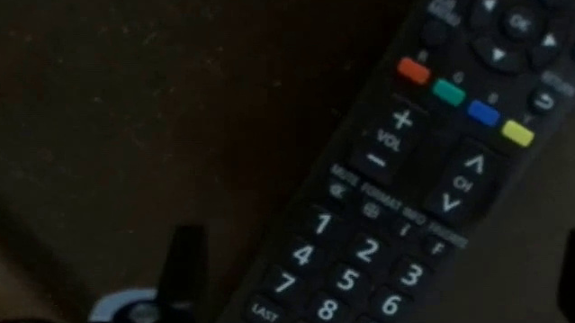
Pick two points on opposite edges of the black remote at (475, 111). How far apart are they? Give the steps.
Physical size ≈ 4.7 cm
Endpoints: (387, 52), (536, 152)
Apparent size = sqrt((536 - 387)^2 + (152 - 52)^2) = 179 px
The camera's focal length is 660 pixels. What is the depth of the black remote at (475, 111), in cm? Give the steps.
Distance from the camera = focal length * physical size / apparent size = 660 * 4.7 / 179 = 17.3 cm
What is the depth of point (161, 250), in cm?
21.5
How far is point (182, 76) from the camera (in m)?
0.200
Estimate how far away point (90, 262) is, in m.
0.217
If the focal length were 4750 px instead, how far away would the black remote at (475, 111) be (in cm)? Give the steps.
Distance from the camera = focal length * physical size / apparent size = 4750 * 4.7 / 179 = 124.7 cm
